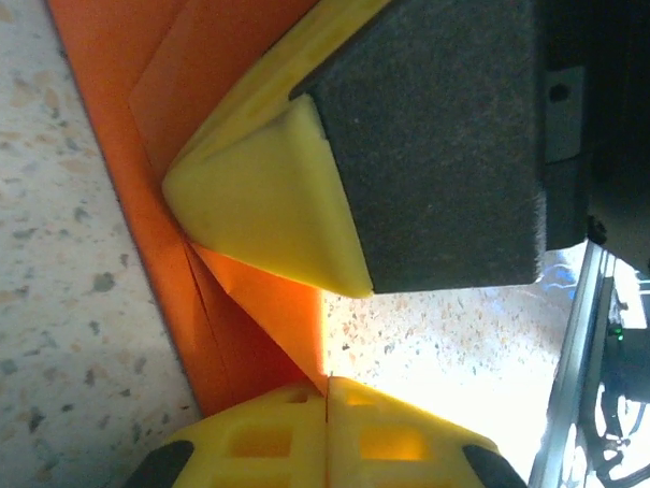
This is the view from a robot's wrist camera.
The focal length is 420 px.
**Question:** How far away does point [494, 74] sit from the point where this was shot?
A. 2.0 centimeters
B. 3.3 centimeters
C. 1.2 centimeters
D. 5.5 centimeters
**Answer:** D

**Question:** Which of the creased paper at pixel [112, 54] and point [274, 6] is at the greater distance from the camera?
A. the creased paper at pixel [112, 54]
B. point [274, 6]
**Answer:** B

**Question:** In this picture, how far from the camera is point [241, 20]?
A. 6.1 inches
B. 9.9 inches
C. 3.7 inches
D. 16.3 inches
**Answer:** C

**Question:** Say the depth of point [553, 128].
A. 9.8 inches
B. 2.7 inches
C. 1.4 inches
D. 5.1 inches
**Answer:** B

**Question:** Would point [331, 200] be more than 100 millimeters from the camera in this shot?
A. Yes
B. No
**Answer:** B

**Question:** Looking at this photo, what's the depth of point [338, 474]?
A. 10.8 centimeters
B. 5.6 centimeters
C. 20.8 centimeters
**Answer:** B

